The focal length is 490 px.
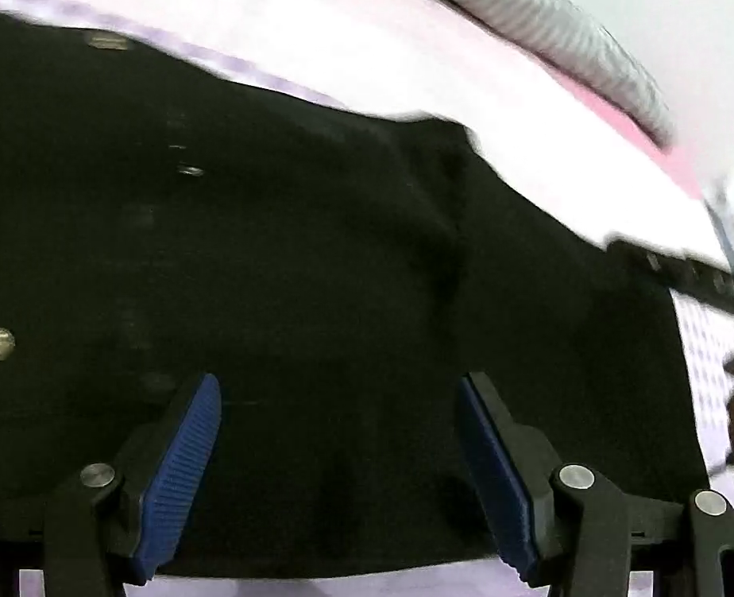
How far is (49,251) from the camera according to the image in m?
0.13

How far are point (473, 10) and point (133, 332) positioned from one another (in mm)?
468

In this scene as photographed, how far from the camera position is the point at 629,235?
1.364 feet

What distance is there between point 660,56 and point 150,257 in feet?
2.75

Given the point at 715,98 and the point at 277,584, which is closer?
the point at 277,584

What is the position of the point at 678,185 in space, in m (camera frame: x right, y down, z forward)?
(0.485, -0.160, 0.630)

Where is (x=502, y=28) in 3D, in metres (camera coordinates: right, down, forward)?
(0.153, -0.290, 0.461)

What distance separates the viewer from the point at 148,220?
0.16m

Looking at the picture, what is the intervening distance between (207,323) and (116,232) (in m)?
0.04

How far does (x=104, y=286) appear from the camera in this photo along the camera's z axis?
0.463 ft

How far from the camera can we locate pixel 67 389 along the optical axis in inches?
4.84

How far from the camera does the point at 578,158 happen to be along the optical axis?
42.6cm

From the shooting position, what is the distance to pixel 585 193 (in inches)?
15.51

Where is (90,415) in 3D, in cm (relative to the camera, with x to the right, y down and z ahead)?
(-7.9, 3.6, 12.4)

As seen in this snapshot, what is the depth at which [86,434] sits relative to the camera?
0.12 metres

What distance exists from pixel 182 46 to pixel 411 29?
0.700ft

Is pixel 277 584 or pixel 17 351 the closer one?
pixel 17 351

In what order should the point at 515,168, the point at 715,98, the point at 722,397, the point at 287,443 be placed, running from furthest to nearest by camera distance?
1. the point at 715,98
2. the point at 722,397
3. the point at 515,168
4. the point at 287,443

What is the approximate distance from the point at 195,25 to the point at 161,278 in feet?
0.55

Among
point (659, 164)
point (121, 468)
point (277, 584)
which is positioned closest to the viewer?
point (121, 468)

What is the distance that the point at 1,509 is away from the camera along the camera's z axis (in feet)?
0.20

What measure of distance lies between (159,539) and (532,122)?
428 mm

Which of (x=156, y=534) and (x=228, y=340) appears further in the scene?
(x=228, y=340)
